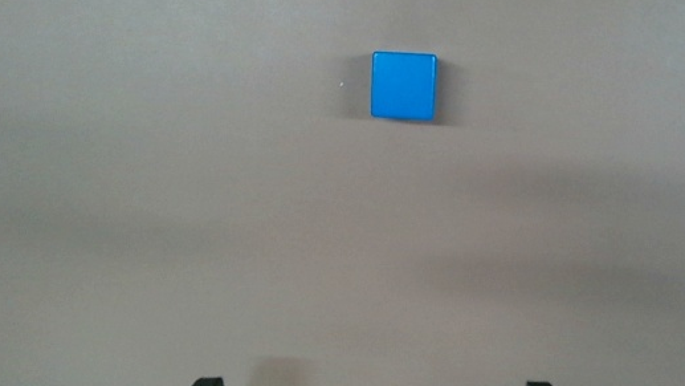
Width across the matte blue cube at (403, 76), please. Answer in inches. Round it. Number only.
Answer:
2
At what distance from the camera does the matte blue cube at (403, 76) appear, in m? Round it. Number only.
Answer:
0.39
